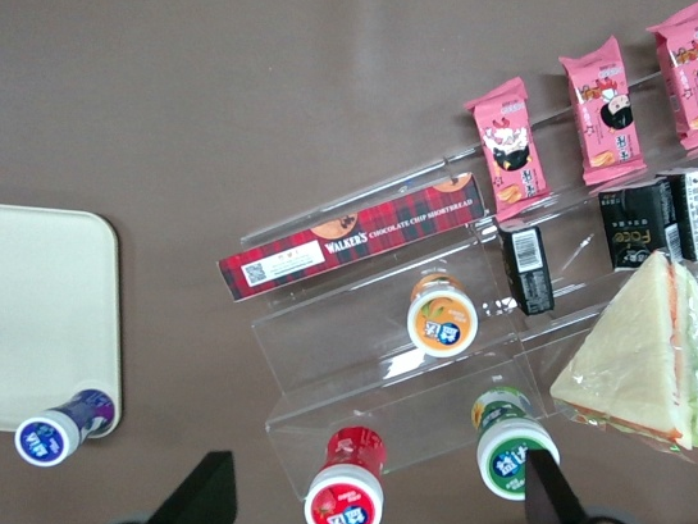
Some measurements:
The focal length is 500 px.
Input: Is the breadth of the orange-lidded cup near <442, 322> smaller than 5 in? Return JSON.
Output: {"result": true}
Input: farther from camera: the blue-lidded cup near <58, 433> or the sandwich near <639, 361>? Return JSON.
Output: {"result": "blue-lidded cup"}
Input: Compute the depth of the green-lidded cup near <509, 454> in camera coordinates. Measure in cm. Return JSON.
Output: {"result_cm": 33.6}
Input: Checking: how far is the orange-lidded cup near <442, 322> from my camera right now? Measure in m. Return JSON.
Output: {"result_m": 0.384}
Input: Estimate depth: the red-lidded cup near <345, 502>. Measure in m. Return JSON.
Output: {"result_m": 0.345}
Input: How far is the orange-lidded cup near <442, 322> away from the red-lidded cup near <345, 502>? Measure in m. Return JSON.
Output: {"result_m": 0.148}
